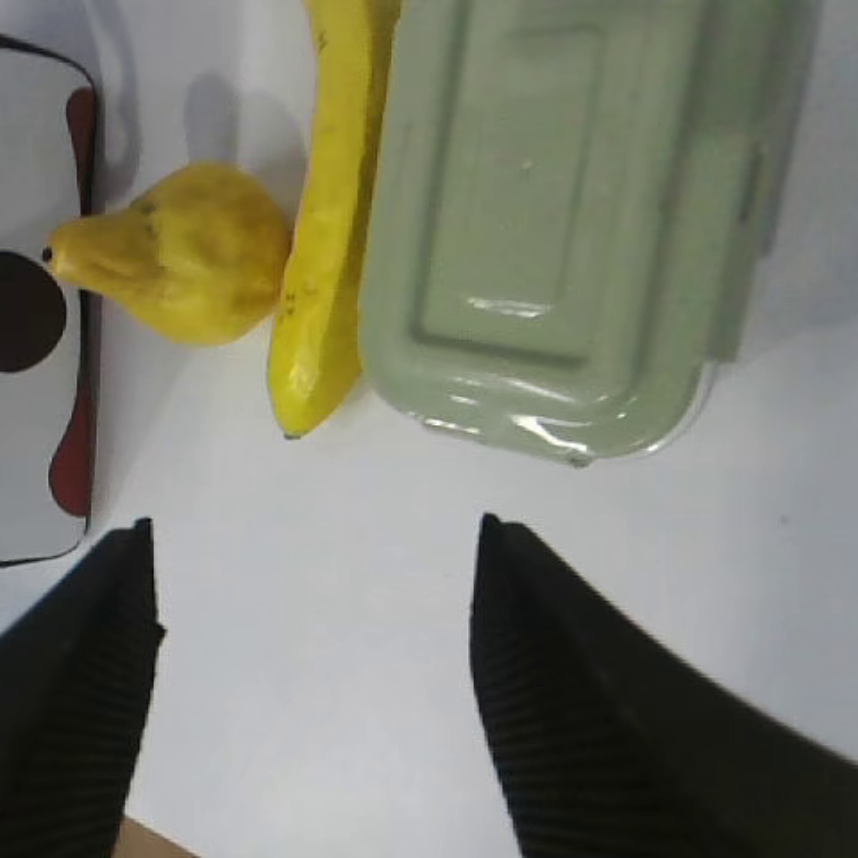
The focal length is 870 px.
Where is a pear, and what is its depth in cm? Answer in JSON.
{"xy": [181, 249], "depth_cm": 31.5}
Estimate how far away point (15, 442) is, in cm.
40.7
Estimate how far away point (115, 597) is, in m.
0.097
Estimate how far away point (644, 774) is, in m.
0.066
